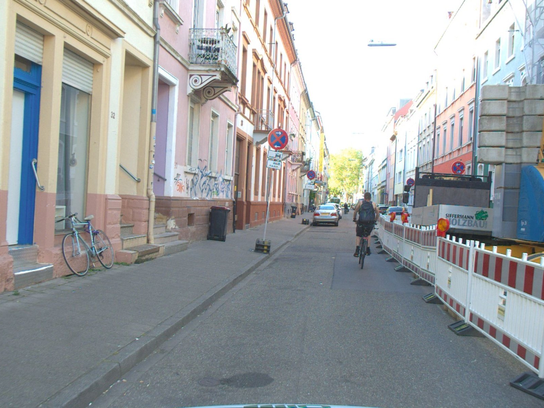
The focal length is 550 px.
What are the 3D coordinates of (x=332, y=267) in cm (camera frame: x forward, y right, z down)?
(1283, 140, 140)

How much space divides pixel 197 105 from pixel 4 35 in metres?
9.43

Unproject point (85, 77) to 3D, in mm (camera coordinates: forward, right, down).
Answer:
(9275, -3185, -2053)

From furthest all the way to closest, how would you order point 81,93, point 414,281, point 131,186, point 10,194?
point 131,186 > point 414,281 > point 81,93 > point 10,194

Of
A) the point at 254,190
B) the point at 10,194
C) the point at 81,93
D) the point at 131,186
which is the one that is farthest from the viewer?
the point at 254,190

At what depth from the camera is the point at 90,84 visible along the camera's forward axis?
941cm

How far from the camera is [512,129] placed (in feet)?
35.6

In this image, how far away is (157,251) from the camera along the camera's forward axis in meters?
11.5

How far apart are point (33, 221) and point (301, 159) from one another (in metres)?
50.0

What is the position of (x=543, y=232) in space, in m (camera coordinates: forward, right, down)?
(9.34, 4.56, 0.46)

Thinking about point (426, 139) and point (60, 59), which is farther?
point (426, 139)

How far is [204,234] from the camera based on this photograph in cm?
1677

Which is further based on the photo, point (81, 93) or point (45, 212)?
point (81, 93)

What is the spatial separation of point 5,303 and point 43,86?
324cm

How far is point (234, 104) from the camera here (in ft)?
67.7

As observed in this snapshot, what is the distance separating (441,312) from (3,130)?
20.4 ft

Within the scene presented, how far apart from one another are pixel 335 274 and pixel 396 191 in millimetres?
65756

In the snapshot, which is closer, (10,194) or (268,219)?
(10,194)

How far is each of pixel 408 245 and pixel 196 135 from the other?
6.85 meters

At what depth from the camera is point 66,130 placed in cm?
960

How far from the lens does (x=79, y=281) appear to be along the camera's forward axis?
7765 mm

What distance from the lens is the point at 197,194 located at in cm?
1616

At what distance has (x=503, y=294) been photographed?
5952 millimetres
